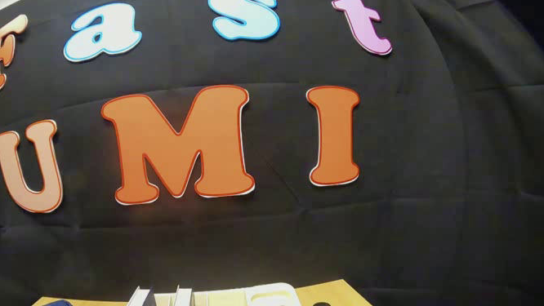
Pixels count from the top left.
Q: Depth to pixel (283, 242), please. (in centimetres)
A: 72.3 centimetres
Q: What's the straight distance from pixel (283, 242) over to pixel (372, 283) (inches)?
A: 18.0 inches
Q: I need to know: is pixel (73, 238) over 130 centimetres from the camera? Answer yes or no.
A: no
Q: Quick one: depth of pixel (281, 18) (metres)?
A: 0.685 metres
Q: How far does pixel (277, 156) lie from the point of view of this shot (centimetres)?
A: 69.1 centimetres
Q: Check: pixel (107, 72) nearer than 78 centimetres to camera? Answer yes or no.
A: yes
